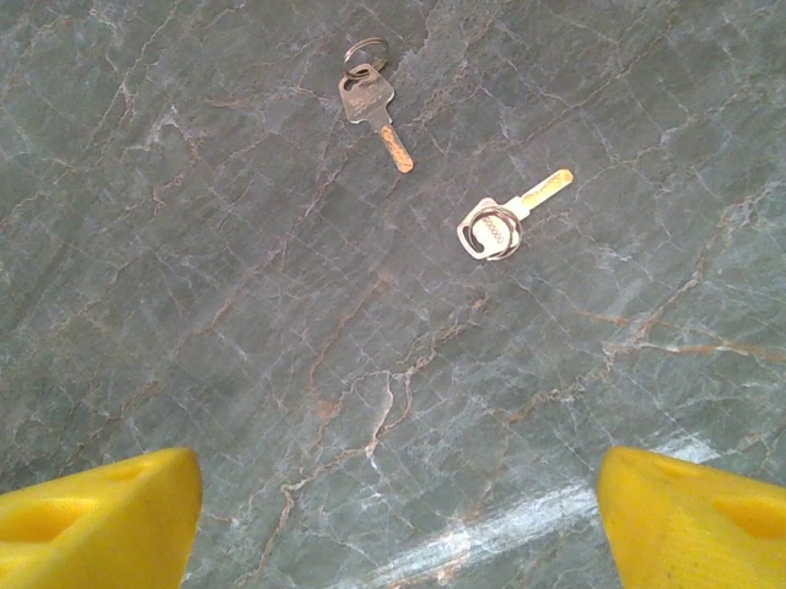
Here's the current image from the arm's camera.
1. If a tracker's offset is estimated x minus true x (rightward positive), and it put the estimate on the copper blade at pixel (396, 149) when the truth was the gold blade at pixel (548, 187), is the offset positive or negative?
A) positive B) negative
B) negative
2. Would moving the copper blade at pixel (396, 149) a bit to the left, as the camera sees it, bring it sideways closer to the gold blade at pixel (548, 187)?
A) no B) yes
A) no
